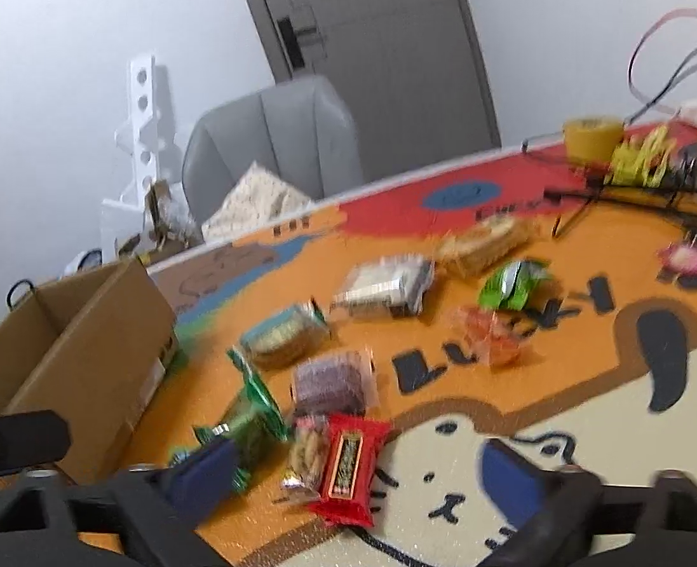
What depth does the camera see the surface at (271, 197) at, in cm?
117
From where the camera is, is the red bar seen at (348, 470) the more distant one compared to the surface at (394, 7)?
No
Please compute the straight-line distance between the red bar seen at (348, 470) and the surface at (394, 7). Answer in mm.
2042
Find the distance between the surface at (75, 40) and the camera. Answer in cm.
170
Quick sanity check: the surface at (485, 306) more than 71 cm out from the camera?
No
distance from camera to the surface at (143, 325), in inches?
15
